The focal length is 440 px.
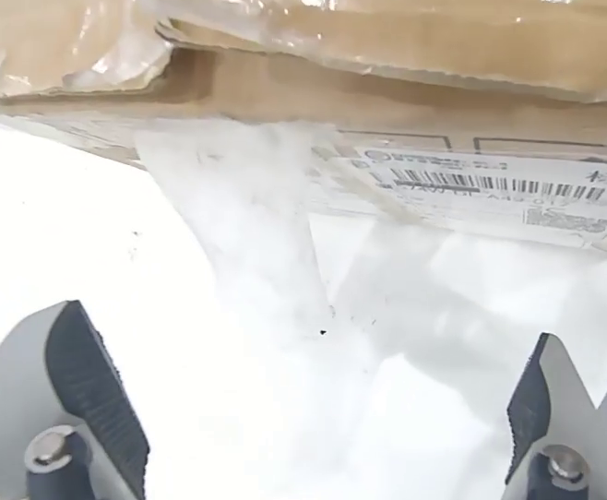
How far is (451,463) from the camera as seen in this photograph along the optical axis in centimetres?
22.9

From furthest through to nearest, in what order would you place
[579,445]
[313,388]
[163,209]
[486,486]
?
[163,209]
[313,388]
[486,486]
[579,445]

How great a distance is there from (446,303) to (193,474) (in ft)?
0.712

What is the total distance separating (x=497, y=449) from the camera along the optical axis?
220mm

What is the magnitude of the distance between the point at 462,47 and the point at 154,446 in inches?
13.09

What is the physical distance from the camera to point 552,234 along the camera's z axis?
0.193 metres

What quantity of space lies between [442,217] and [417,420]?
11.5cm

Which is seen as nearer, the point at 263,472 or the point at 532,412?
the point at 532,412

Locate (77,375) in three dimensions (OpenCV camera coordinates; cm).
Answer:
(-5.0, 2.7, 9.4)

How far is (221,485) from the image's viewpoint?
0.953 ft

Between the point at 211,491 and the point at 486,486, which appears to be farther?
the point at 211,491

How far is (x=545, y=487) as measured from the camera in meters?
0.073

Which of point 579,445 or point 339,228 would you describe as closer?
point 579,445

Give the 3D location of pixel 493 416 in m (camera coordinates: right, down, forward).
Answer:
(0.102, 0.088, 0.223)

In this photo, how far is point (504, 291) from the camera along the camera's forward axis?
228 millimetres

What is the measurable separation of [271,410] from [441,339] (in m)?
0.119

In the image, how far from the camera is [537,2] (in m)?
0.075

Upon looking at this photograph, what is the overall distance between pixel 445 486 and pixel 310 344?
0.374ft

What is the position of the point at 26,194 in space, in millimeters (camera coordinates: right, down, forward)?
(-243, -49, 396)

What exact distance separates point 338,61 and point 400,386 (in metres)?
0.203

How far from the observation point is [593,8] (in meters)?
0.072

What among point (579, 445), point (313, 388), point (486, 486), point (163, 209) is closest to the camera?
point (579, 445)

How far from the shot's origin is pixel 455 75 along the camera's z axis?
7.7 centimetres
